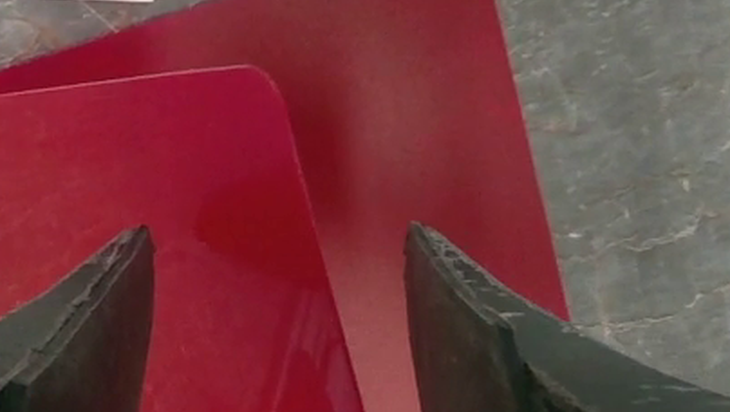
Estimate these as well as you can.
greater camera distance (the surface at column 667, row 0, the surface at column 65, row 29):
surface at column 667, row 0
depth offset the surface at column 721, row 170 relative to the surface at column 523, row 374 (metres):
0.30
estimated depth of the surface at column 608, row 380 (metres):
0.08
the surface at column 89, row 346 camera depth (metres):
0.10
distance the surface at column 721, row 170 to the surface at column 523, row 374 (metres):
0.34
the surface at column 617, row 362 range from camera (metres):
0.09
